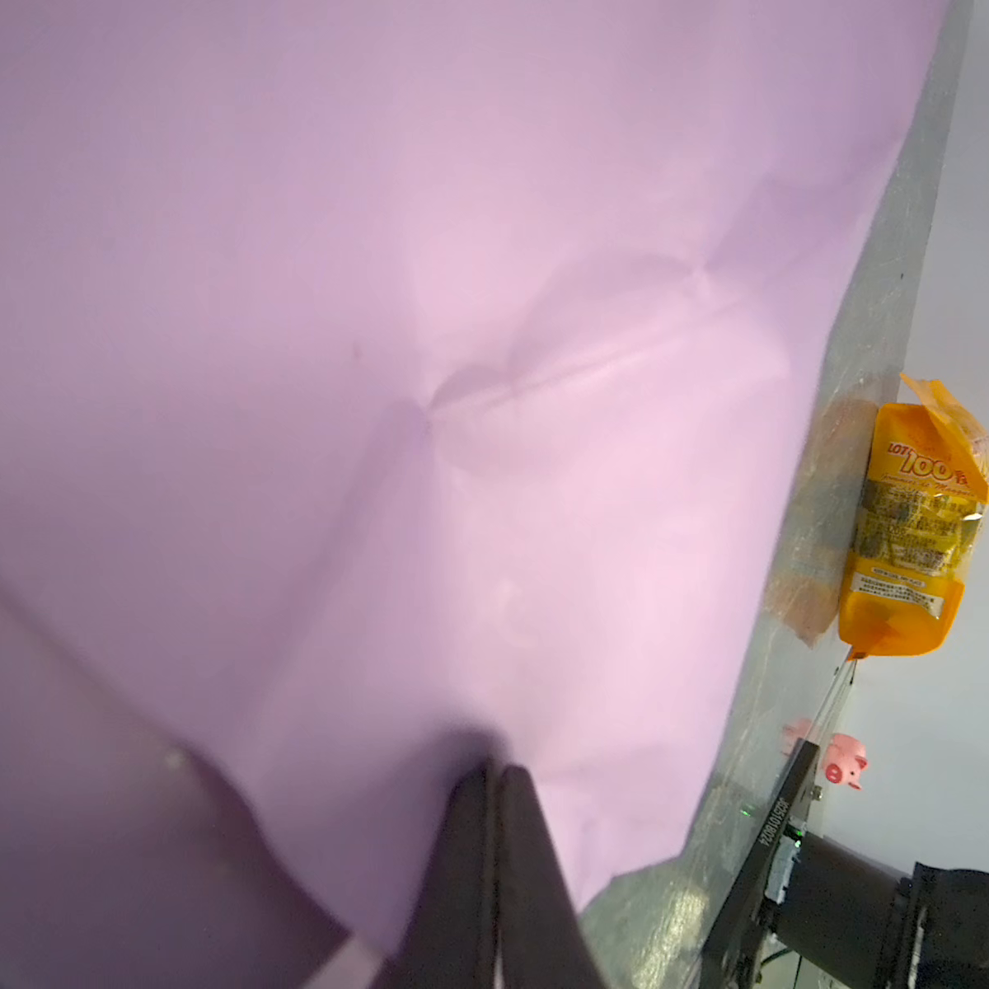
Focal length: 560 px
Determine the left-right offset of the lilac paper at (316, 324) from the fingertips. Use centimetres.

1.5 centimetres left

